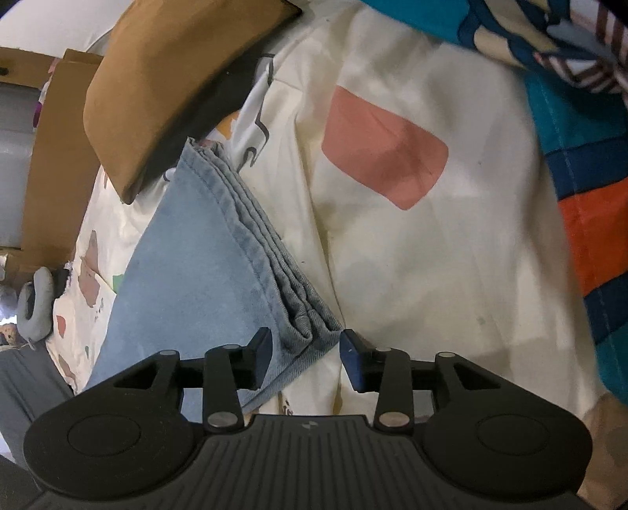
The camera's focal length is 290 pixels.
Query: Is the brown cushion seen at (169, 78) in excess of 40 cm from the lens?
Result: no
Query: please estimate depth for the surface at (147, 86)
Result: approx. 21.5 cm
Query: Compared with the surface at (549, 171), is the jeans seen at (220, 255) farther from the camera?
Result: yes
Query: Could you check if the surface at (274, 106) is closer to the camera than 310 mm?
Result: yes
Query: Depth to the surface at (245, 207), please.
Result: approx. 21.9 cm
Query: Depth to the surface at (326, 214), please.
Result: approx. 17.5 cm
